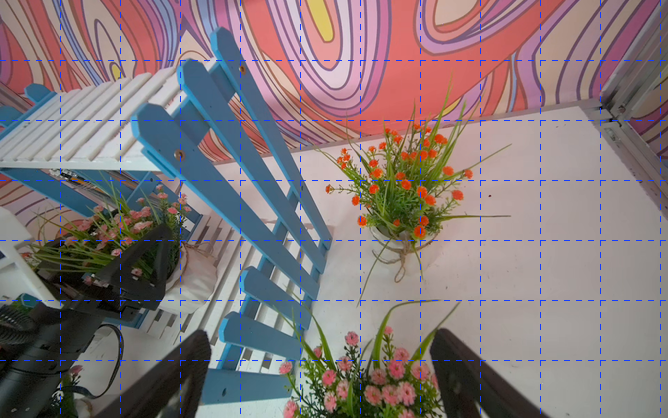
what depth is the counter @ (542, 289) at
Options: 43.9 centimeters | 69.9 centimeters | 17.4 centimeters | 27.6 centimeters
27.6 centimeters
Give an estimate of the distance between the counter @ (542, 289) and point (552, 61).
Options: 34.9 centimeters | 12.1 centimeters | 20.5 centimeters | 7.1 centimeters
34.9 centimeters
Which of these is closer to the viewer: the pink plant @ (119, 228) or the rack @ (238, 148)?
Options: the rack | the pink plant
the rack
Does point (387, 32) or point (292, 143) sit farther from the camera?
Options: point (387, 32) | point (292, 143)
point (292, 143)
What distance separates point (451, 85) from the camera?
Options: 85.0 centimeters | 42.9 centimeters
42.9 centimeters
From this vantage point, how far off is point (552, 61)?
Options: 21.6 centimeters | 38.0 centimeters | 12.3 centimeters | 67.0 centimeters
38.0 centimeters
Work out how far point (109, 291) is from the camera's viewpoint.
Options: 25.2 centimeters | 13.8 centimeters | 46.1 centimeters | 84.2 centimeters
25.2 centimeters
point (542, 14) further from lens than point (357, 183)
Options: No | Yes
Yes
